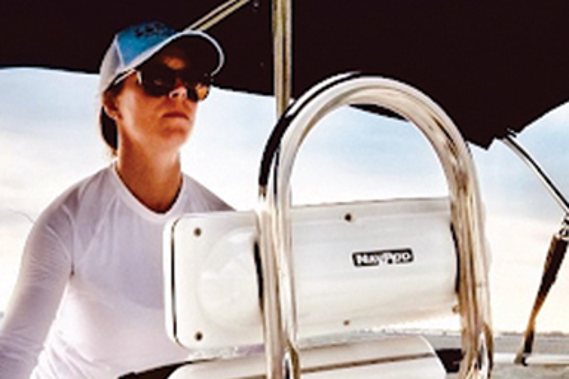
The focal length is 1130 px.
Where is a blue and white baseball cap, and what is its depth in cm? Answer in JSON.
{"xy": [152, 45], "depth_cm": 189.5}
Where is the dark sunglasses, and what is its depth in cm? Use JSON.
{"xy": [171, 82], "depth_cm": 192.4}
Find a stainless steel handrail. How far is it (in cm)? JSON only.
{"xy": [287, 308], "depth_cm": 118.3}
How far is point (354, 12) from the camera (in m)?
2.244
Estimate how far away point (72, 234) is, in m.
1.929
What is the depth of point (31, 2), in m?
1.979
